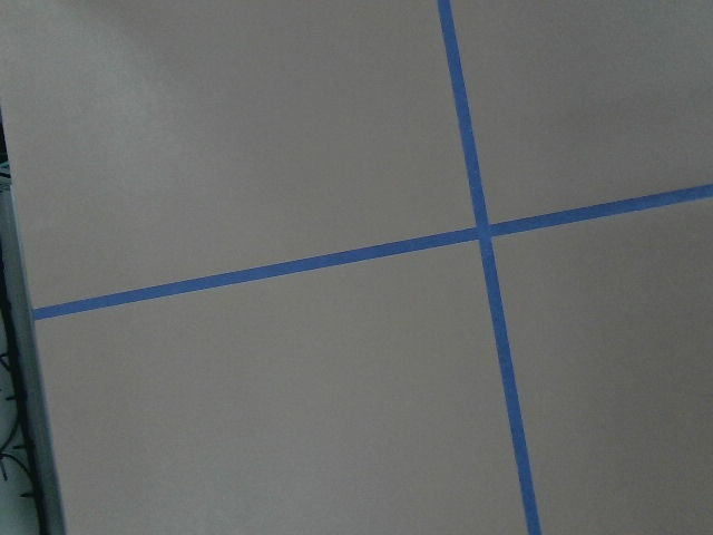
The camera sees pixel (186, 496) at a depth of 444 mm.
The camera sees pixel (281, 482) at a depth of 433 mm.
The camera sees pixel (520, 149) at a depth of 406 mm.
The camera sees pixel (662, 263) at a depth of 393 mm.
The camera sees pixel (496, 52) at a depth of 408 mm.
